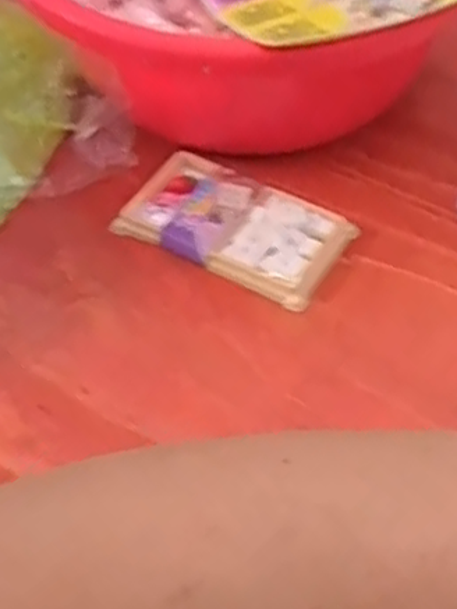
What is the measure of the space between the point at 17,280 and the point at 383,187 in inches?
9.60

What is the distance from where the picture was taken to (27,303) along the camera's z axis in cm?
51.0

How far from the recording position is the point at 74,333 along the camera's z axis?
1.621ft

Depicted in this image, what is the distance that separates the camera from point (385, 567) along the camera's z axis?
17.3 cm

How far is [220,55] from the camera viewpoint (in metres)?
0.458

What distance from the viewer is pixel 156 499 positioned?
18.1cm

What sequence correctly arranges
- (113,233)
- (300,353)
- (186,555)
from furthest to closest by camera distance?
1. (113,233)
2. (300,353)
3. (186,555)

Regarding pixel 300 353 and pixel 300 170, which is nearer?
pixel 300 353

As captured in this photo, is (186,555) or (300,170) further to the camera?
(300,170)

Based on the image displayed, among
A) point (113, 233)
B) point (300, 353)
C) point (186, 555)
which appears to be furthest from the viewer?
point (113, 233)

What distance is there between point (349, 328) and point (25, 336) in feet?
0.624

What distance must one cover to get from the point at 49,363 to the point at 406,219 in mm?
243

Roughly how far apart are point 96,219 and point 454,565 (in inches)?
16.17

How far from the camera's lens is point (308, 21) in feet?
1.563

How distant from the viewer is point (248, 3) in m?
0.510

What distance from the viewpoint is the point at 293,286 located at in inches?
19.81

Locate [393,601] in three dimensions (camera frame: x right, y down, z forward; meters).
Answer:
(0.037, 0.067, 0.175)

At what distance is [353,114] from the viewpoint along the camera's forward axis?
54.3 cm

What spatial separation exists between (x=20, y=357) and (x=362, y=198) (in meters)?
0.241

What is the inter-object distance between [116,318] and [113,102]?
0.146 metres

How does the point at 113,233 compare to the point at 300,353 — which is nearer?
the point at 300,353

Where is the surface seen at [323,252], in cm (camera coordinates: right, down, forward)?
(6.1, -3.2, 51.7)

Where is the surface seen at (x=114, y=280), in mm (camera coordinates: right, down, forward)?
(-68, -13, 514)
